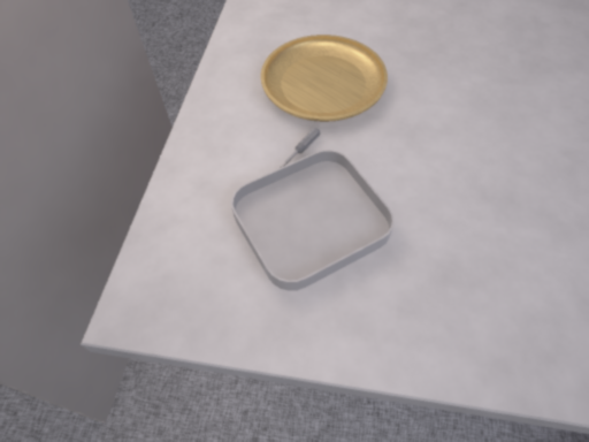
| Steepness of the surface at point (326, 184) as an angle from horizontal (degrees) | 0° |
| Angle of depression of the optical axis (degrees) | 57° |
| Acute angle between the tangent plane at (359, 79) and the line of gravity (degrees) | 89° |
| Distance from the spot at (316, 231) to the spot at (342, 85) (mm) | 257 millimetres |
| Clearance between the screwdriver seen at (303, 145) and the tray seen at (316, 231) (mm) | 10 millimetres |
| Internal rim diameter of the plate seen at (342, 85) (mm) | 176 millimetres |
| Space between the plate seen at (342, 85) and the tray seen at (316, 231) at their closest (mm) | 58 millimetres |
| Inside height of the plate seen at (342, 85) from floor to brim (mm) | 17 millimetres |
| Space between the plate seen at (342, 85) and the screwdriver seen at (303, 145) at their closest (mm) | 10 millimetres |
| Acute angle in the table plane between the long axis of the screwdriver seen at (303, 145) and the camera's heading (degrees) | 39° |
